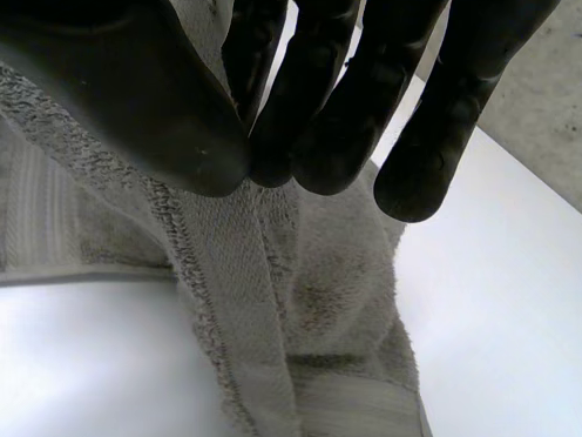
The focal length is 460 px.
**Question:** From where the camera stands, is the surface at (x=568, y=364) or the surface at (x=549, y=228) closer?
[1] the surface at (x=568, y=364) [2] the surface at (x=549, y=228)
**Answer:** 1

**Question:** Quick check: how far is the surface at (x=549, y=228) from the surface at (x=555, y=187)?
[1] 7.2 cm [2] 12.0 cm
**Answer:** 2

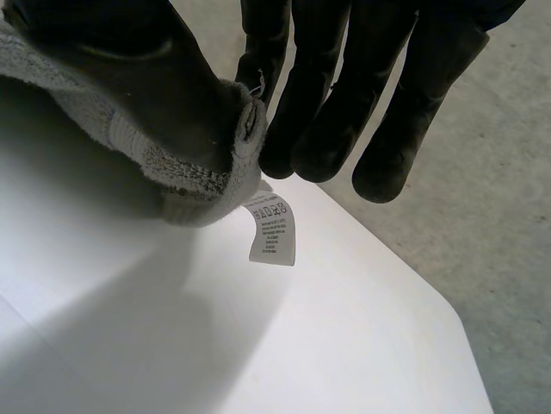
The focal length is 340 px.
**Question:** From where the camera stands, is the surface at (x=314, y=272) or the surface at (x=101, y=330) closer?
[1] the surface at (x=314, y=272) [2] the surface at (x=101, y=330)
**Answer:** 2

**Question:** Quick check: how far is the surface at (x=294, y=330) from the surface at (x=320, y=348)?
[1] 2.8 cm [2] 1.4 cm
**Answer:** 1

